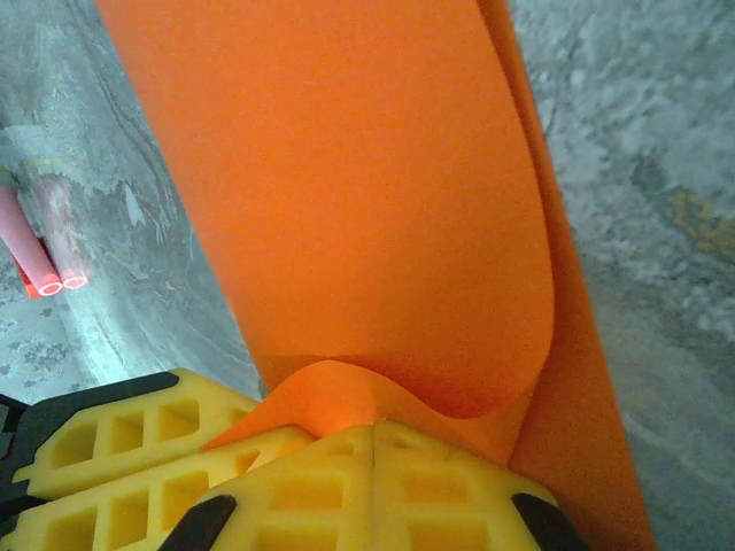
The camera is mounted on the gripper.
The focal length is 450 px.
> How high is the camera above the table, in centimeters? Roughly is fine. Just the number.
5
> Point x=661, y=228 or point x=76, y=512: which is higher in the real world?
point x=76, y=512
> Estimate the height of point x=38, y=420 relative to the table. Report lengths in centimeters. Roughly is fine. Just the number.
5
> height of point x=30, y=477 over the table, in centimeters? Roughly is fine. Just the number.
6
